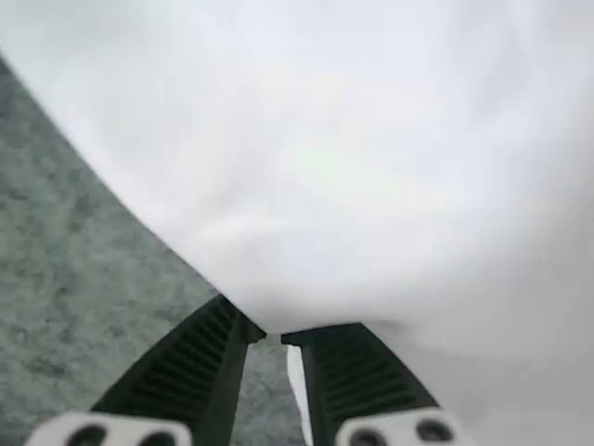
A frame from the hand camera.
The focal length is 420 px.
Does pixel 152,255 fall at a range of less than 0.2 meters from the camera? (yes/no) yes
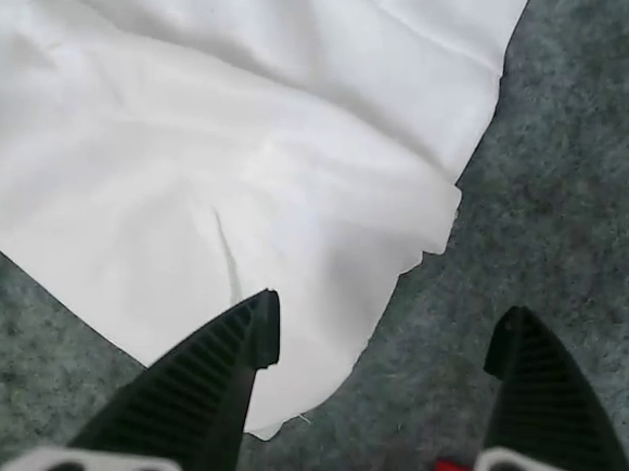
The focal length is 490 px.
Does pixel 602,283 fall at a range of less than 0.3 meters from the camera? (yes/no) yes
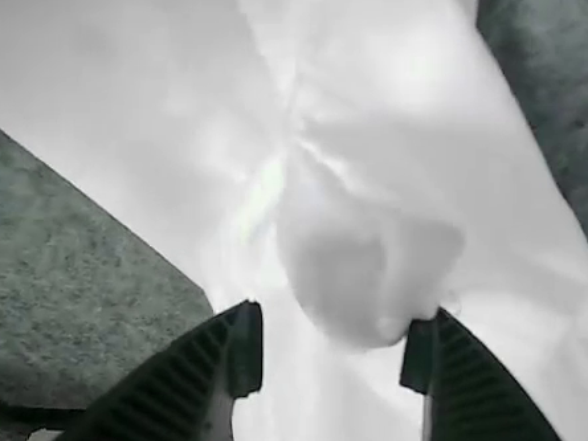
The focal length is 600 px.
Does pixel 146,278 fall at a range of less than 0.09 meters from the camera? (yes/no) no
